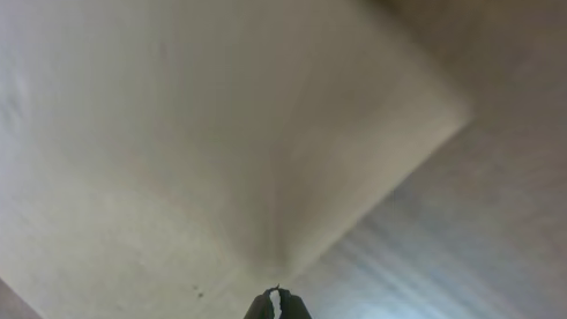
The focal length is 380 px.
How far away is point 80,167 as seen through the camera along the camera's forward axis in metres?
0.108

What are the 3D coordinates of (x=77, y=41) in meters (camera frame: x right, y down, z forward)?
(-0.056, -0.032, 0.102)

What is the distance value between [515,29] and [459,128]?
5.3cm

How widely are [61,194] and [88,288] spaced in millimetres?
30

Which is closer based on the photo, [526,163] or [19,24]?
[19,24]

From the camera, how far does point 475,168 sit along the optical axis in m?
0.198

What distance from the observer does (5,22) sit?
103 mm

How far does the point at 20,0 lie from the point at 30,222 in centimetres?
6.3

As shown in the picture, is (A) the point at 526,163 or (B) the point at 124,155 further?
(A) the point at 526,163

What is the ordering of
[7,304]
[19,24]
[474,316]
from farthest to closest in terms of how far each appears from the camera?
[7,304] → [474,316] → [19,24]

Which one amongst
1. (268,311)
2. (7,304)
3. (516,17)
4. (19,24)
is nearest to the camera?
(268,311)

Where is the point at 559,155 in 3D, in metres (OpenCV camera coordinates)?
(0.141, -0.002, 0.192)

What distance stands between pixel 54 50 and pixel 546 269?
247mm

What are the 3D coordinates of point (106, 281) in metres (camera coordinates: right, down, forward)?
(-0.054, 0.037, 0.112)

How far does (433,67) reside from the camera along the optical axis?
0.629 ft

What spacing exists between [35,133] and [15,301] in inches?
8.12

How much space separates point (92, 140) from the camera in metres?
0.106

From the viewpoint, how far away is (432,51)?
191mm

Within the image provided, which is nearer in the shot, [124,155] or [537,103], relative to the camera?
[124,155]

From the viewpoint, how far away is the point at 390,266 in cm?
21.2

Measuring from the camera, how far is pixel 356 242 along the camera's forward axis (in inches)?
8.34

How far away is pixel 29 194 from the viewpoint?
0.110m

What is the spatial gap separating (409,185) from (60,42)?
170mm
